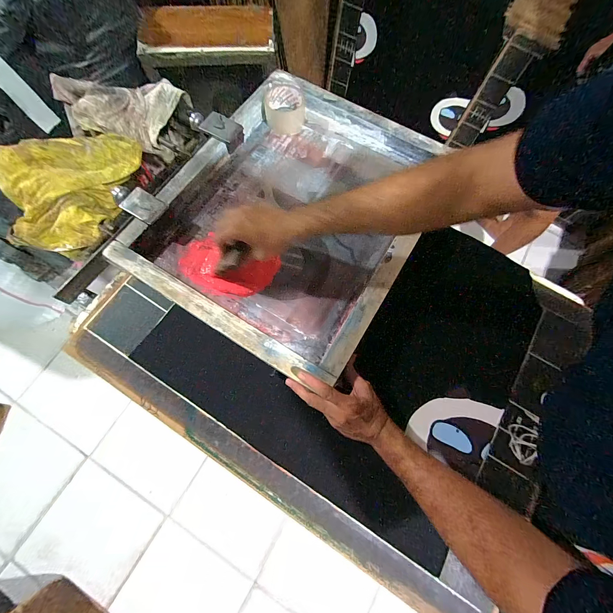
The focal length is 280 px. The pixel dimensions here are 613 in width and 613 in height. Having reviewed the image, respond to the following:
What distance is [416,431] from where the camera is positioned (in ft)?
1.56

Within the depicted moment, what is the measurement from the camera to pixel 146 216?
51.5cm

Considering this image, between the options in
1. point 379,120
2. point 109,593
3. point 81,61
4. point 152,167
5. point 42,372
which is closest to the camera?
point 379,120

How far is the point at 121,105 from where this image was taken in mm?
587

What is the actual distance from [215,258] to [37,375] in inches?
50.53

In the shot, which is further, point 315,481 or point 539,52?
point 539,52

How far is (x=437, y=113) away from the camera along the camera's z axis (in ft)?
4.55

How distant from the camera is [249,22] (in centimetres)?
103.6

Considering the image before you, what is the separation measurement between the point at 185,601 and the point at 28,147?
1.47 meters

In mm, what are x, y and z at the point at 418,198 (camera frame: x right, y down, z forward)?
(136, -131, 342)

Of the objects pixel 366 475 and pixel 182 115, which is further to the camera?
pixel 182 115

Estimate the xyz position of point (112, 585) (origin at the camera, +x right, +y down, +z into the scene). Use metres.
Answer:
(-0.711, 1.023, 1.029)

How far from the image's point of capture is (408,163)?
62.1 cm

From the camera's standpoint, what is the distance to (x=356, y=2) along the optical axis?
126.0cm

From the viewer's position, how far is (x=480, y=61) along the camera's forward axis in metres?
1.44

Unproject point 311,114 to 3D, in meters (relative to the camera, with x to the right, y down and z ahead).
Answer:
(0.012, -0.445, 0.650)

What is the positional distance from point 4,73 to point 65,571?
1.61 metres

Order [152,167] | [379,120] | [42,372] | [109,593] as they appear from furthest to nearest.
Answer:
[42,372]
[109,593]
[152,167]
[379,120]

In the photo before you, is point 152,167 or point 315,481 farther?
point 152,167

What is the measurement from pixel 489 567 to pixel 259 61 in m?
1.40

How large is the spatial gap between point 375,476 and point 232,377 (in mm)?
292

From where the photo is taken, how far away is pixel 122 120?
58.2cm

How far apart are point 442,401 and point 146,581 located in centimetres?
130.4
